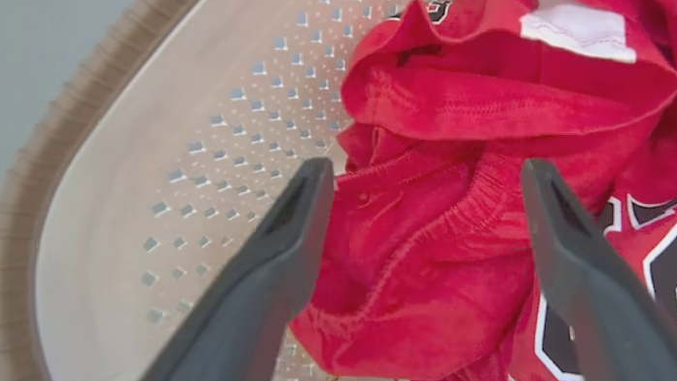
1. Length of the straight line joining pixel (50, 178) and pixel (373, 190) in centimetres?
12.0 cm
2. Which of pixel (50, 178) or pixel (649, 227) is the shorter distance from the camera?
pixel (50, 178)
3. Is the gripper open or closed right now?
Open
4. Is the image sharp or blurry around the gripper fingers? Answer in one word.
Blurry
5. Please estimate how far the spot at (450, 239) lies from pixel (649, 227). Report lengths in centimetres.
7.8 cm
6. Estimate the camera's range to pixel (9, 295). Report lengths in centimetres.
12.8 cm
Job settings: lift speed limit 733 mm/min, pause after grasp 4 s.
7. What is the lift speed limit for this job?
733 mm/min
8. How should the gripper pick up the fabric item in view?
Pinch a raised fold and lift gently
